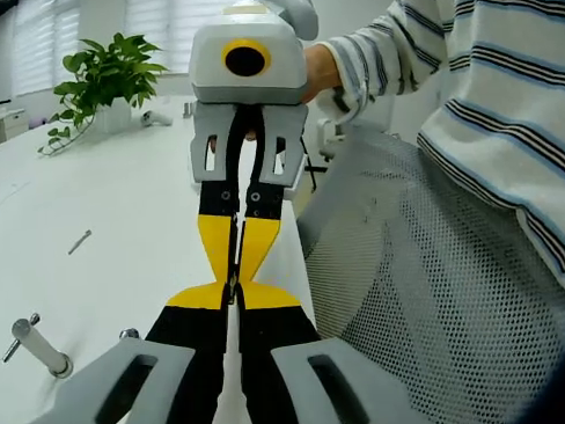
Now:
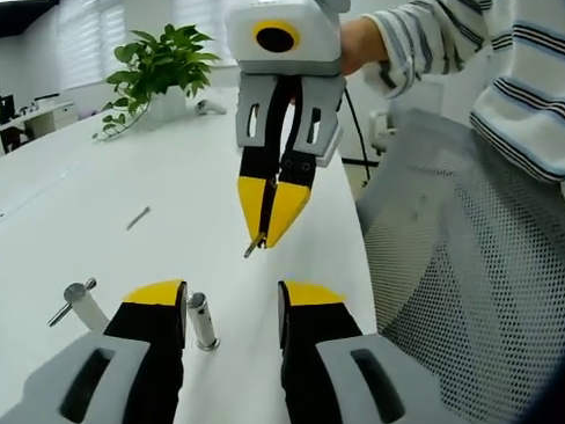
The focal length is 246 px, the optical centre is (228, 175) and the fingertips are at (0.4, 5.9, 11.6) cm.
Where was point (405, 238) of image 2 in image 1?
[348, 257]
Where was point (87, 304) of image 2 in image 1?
[34, 339]
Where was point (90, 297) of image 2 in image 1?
[37, 332]
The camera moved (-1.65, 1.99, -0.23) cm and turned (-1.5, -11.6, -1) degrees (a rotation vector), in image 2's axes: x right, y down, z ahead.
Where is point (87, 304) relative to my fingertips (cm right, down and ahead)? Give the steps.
In image 1: (34, 339)
Lens distortion: too large to triangulate
Depth by eye ≈ 13.1 cm
Right of the camera ≈ -9.7 cm
Down from the camera ≈ 8.9 cm
Offset = (right, down, depth) − fingertips = (-9.7, 8.9, 13.1) − (0.4, 5.9, 11.6) = (-10.1, 3.0, 1.5) cm
Is that point where the fingertips would close? no
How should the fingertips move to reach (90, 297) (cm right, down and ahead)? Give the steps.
In image 1: (37, 332)
Lens distortion: too large to triangulate
Depth by eye ≈ 13.8 cm
Right of the camera ≈ -9.8 cm
Down from the camera ≈ 8.6 cm
Offset = (right, down, depth) − fingertips = (-9.8, 8.6, 13.8) − (0.4, 5.9, 11.6) = (-10.2, 2.7, 2.2) cm
Is that point where the fingertips would close? no
